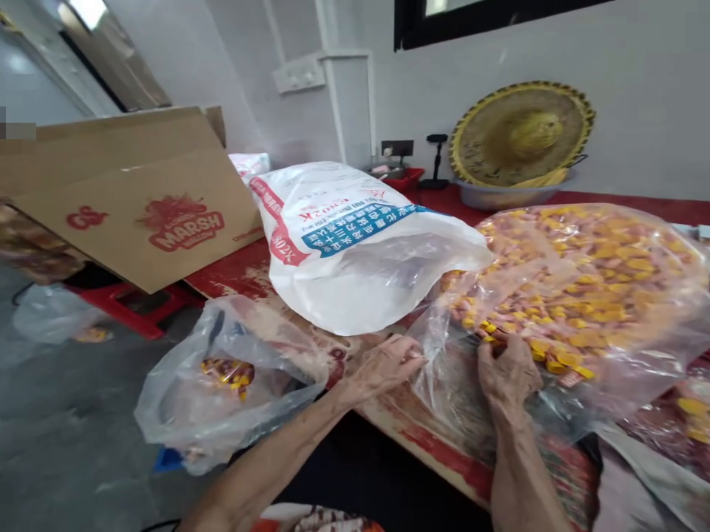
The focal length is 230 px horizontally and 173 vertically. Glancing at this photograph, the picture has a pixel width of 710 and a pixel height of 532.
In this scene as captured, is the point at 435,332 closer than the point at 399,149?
Yes

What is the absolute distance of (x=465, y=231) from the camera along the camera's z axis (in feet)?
1.75

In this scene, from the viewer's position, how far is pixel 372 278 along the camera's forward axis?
0.62 metres

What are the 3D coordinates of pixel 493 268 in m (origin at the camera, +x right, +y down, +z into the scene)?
(0.330, 0.009, 0.582)

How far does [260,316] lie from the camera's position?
53.4 centimetres

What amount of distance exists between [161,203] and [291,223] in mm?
369

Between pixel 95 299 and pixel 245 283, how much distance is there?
0.97 meters

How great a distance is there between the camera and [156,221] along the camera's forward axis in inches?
23.24

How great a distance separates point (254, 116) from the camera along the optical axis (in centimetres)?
128.2

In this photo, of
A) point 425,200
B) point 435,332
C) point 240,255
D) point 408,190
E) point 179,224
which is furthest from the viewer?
point 425,200

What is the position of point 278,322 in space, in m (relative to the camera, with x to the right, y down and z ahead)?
(-0.178, 0.173, 0.521)

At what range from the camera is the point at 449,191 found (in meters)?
1.15

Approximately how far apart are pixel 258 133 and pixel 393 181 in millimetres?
1018

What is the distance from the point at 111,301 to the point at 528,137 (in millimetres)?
1868

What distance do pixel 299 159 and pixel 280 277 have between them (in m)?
1.17

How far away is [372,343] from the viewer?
1.489ft

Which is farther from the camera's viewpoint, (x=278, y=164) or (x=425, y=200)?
(x=278, y=164)

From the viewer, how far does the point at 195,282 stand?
0.69 metres

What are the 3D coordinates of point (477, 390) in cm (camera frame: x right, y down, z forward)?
(19.9, 27.2, 39.2)

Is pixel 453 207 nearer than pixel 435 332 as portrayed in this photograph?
No

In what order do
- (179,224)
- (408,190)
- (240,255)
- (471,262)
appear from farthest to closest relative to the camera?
(408,190), (240,255), (179,224), (471,262)

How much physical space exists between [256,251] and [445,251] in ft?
2.06

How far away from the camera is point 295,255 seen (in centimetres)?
53.0
